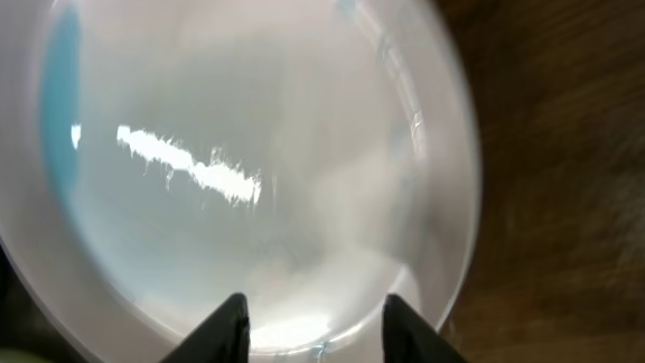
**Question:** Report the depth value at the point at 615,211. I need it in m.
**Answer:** That's 0.102 metres.

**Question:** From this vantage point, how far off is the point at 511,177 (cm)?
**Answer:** 10.7 centimetres.

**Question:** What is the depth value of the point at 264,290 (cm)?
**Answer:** Approximately 13.9 centimetres.

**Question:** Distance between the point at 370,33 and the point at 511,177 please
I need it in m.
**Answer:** I get 0.059 metres.

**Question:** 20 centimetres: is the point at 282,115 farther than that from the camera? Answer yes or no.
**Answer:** No

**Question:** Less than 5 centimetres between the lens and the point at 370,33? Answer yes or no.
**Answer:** No

